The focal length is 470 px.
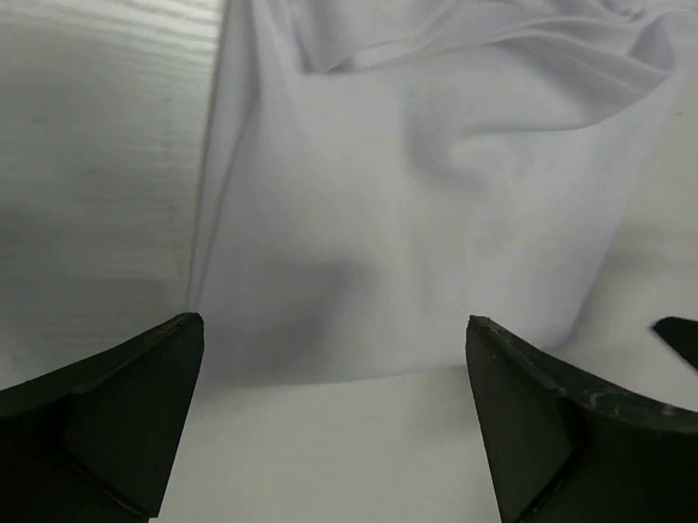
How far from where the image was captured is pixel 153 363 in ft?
0.371

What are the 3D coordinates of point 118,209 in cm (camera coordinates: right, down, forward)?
(-7.7, -1.7, 15.7)

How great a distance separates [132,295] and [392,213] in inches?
4.33

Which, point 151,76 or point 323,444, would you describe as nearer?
point 151,76

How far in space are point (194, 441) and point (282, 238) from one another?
4.00 inches

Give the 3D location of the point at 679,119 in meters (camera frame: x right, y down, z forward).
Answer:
(0.197, -0.085, 0.281)

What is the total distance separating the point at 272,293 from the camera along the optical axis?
19.7 cm

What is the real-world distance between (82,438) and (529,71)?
0.712ft

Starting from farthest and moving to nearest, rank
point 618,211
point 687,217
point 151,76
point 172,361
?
1. point 687,217
2. point 618,211
3. point 151,76
4. point 172,361

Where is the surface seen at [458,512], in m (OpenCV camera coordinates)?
(0.082, 0.188, 0.347)

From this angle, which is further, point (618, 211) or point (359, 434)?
point (618, 211)

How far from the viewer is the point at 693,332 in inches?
9.03

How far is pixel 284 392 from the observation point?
0.727ft

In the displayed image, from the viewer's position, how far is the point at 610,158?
265 millimetres

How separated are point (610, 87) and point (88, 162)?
0.243 meters

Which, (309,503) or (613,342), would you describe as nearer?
(309,503)

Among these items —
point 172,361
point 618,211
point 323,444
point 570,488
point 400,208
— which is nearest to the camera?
point 570,488

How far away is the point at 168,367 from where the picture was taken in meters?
0.122

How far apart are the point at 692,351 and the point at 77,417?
270 millimetres

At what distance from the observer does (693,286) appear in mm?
378

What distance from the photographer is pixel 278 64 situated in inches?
6.35

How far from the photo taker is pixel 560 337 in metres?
0.314

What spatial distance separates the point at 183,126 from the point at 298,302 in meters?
0.086
